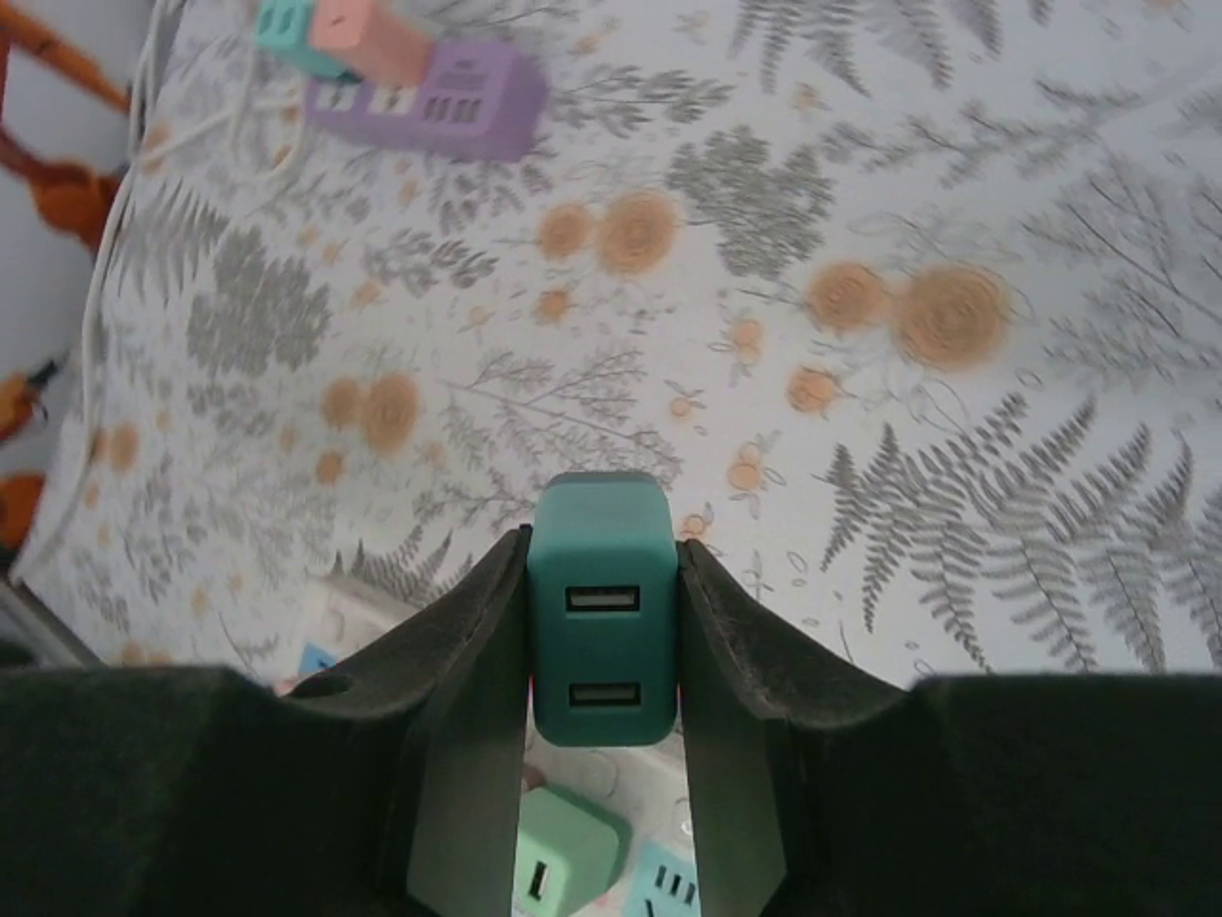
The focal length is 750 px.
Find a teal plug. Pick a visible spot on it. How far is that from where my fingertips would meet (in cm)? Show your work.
Where the fingertips would meet: at (606, 552), depth ≈ 14.9 cm
Teal plug: at (606, 633), depth ≈ 12.5 cm
Forward = object depth - fingertip depth = 12.5 - 14.9 = -2.4 cm
Right of the fingertips ≈ 0.0 cm
Down from the fingertips ≈ 1.0 cm
Distance = √(forward² + right² + down²) = √((-2.4)² + 0.0² + 1.0²) = 2.6 cm
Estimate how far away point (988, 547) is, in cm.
26.3
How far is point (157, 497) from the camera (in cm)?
53.4
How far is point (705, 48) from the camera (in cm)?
34.6
